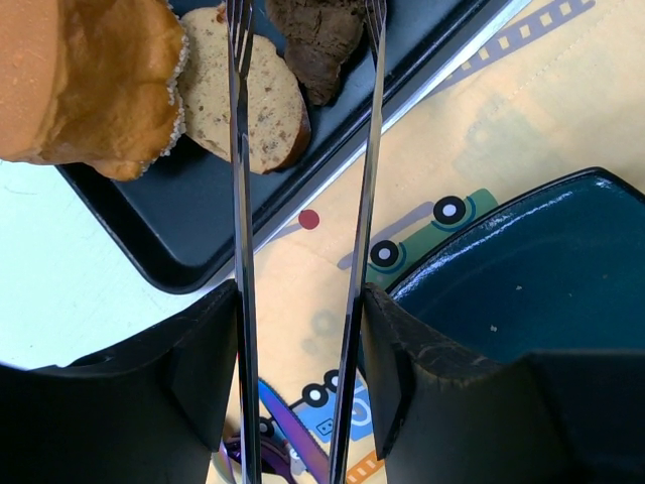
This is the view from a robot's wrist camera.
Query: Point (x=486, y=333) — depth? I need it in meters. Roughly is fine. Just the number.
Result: 0.23
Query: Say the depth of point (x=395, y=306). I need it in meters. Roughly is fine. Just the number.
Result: 0.12
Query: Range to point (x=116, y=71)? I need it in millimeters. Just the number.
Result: 206
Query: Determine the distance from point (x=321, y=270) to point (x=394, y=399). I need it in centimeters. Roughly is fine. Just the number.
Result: 18
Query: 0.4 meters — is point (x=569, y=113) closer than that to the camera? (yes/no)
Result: yes
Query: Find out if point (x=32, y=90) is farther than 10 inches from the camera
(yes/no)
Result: no
